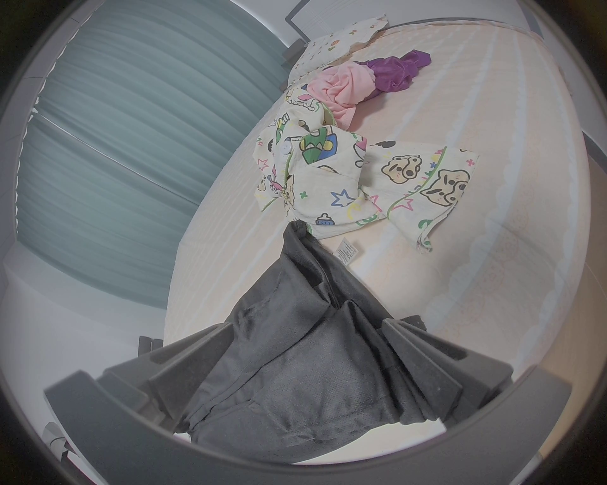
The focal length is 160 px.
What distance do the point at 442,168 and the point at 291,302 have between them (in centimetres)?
20.4

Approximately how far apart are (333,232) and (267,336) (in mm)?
136

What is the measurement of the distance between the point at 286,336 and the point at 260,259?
15.4 centimetres

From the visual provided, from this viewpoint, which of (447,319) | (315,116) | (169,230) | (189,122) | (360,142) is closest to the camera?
(447,319)

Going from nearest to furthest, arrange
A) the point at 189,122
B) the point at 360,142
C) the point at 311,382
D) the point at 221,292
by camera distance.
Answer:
1. the point at 311,382
2. the point at 360,142
3. the point at 221,292
4. the point at 189,122

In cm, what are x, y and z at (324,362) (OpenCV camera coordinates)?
(1.7, 9.5, 11.2)

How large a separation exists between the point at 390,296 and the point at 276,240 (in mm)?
186

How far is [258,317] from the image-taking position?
7.78 inches

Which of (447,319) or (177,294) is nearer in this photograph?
(447,319)

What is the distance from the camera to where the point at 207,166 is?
1.266m

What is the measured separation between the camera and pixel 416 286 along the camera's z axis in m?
0.113

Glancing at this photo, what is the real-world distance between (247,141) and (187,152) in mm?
717

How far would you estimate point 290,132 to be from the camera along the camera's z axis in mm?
165

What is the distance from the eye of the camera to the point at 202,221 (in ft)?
2.547

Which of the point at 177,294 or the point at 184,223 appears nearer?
the point at 177,294

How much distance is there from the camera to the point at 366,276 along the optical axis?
146 millimetres

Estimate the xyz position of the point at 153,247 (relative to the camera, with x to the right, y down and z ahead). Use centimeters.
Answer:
(-161.0, 5.0, 137.6)

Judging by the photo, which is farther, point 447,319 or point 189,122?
point 189,122

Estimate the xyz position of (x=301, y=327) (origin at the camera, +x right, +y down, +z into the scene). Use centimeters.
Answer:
(-0.1, 7.4, 13.5)

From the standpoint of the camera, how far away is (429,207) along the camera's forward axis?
115mm

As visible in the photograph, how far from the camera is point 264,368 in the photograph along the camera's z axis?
0.152 m

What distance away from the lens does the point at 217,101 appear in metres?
0.992

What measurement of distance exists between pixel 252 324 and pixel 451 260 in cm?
22.9
